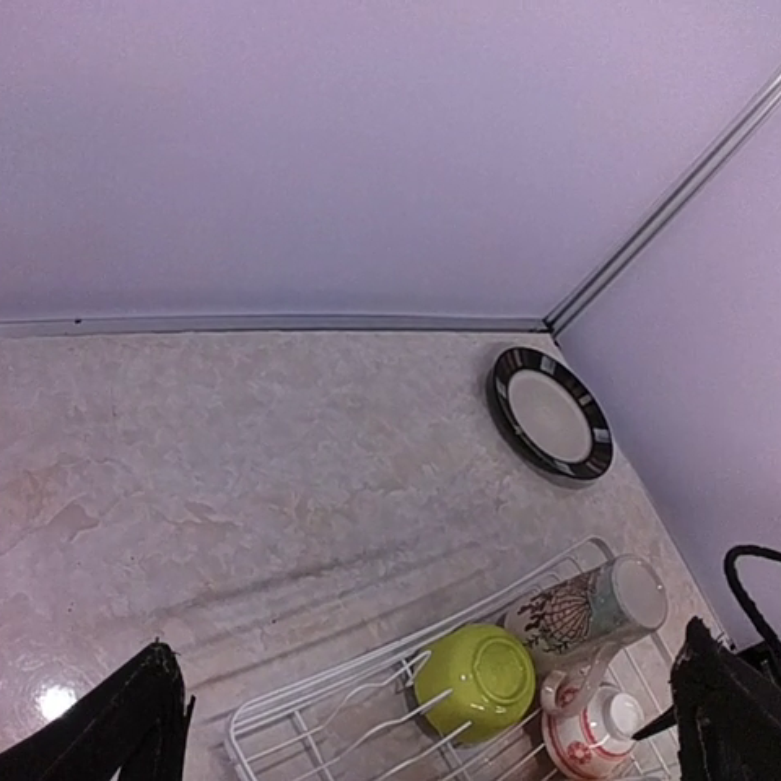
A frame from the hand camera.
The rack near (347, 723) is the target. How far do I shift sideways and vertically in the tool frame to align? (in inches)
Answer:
2.3 in to the left; 13.3 in down
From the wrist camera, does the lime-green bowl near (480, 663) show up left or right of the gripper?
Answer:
right
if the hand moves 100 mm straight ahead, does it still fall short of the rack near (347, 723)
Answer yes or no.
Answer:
yes
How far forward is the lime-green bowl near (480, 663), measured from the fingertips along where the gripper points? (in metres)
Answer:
0.229 m
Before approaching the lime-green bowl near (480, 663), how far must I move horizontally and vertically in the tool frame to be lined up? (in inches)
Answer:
2.0 in to the right; 11.9 in down
